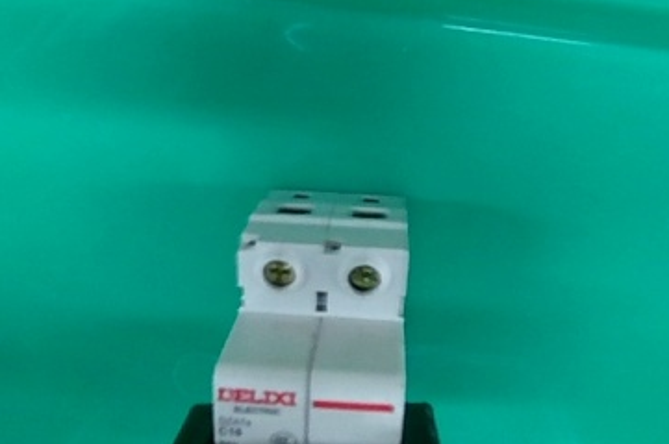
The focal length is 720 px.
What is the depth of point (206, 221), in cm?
19.2
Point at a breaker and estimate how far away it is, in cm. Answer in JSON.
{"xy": [315, 383], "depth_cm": 13.3}
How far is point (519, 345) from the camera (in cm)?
19.8
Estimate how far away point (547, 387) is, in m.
0.202
